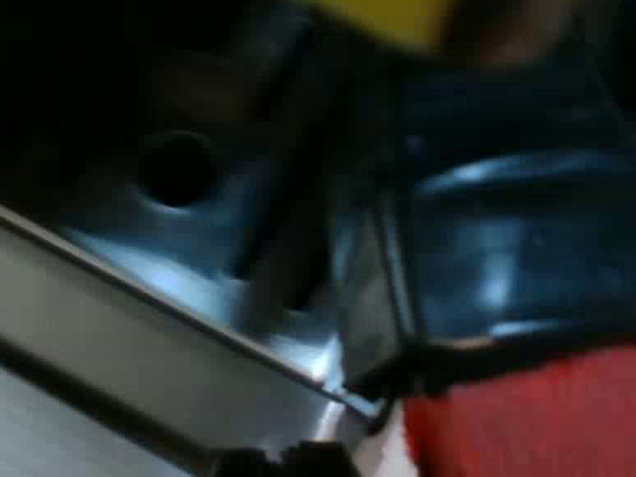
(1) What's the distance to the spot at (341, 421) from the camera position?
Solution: 0.220 metres.
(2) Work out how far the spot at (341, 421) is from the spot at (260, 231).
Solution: 0.047 metres.
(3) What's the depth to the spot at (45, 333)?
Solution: 0.220 metres.
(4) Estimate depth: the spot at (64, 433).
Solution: 0.215 metres.
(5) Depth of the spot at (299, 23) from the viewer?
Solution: 0.247 metres.
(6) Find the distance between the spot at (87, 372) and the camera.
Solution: 0.219 metres.
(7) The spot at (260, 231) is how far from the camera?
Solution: 0.229 metres.
